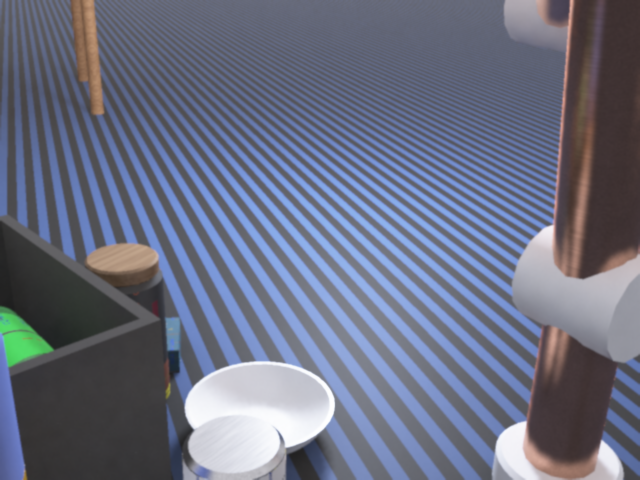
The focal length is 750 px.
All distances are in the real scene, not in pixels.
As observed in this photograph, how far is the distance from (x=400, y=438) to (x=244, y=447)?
0.242m

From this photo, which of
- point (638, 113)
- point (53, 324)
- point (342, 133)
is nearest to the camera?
point (638, 113)

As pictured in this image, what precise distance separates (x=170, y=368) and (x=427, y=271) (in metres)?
0.390

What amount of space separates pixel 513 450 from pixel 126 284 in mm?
352

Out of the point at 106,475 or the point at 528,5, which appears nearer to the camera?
the point at 106,475

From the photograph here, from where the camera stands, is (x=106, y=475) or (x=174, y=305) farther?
(x=174, y=305)

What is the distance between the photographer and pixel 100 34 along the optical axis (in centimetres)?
280.8

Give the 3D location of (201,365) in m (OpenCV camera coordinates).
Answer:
(-0.123, 0.130, 0.780)

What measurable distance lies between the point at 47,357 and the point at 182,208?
72.4 cm

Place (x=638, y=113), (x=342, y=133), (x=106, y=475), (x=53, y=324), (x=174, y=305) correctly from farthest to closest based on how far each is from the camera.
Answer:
(x=342, y=133), (x=174, y=305), (x=53, y=324), (x=106, y=475), (x=638, y=113)

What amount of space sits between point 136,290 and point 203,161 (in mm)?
795

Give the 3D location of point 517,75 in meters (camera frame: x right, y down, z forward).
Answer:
(0.600, -0.500, 2.280)

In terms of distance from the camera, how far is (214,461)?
46.3cm

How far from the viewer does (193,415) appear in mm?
663

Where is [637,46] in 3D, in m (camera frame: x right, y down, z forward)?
(0.186, -0.113, 0.440)

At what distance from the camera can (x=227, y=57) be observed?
2.434 meters

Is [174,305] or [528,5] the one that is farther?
[174,305]

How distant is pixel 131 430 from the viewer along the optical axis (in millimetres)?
539

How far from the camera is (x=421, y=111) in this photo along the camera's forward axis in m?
1.826

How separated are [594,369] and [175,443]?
0.359m

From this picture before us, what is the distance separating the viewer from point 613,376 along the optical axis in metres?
0.557

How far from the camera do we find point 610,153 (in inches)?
18.57

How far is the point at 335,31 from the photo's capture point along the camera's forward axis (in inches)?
119.69
